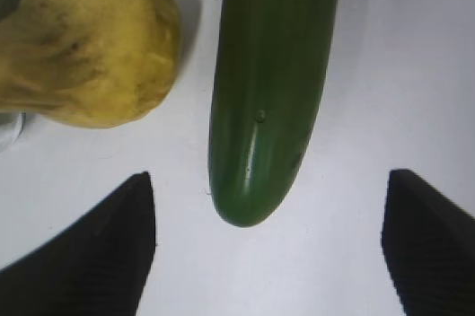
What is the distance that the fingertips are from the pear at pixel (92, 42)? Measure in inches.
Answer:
3.5 in
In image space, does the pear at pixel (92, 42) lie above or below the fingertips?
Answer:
above
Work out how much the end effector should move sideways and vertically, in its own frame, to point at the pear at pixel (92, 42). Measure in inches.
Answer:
2.4 in to the left, then 1.1 in up
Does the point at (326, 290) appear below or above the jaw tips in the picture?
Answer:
below
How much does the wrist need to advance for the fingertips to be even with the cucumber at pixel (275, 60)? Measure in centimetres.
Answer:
6.8 cm
